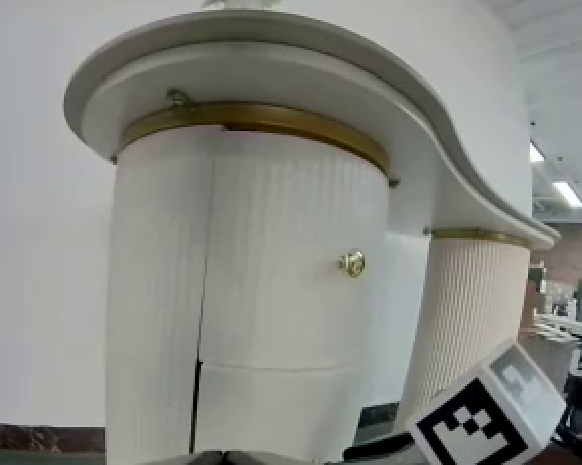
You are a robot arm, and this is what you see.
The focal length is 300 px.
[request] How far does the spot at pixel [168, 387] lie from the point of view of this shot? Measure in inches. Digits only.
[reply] 10.2
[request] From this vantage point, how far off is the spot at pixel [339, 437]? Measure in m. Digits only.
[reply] 0.306
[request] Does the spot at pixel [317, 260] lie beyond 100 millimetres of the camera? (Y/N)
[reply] Y.
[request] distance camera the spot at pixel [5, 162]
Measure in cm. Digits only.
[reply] 54.3
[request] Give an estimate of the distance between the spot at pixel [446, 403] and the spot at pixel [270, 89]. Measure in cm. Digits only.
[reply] 27.9
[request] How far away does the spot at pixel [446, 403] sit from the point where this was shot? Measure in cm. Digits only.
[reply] 16.8
